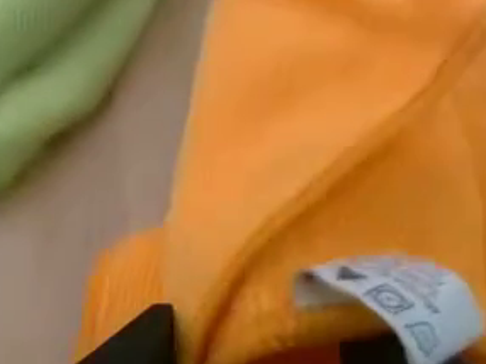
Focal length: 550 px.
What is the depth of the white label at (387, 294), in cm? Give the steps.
True size ≈ 2.5 cm
Opposite edges: (330, 261), (471, 344)
Size in the image = sqrt((471 - 330)^2 + (344 - 261)^2) = 164 px
Distance from the camera = focal length * true size / size in the image = 550 * 2.5 / 164 = 8.4 cm
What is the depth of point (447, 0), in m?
0.152
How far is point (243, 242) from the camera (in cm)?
10.0
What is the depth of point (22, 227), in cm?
18.8
